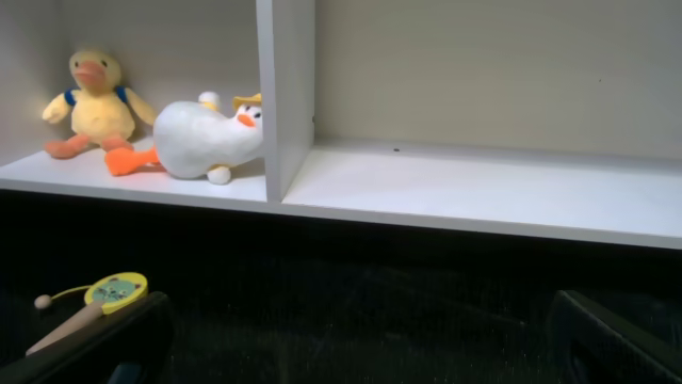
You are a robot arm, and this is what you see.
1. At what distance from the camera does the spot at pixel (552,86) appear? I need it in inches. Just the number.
17.4
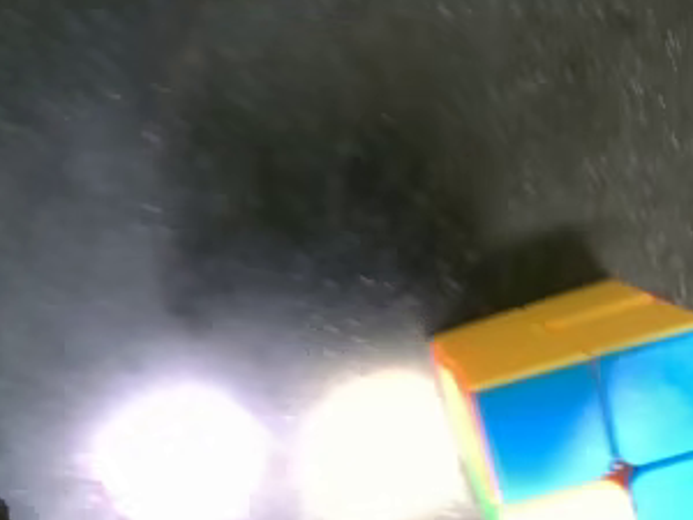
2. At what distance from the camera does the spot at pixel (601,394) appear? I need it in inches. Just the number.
5.8
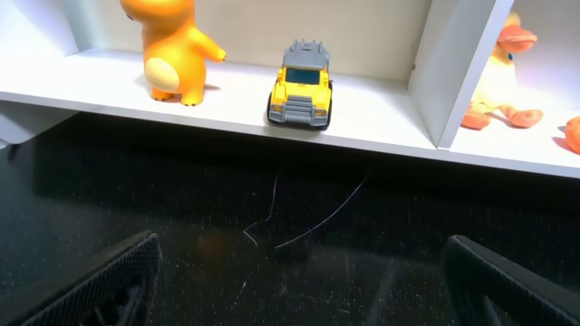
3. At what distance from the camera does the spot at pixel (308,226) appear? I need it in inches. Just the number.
12.5
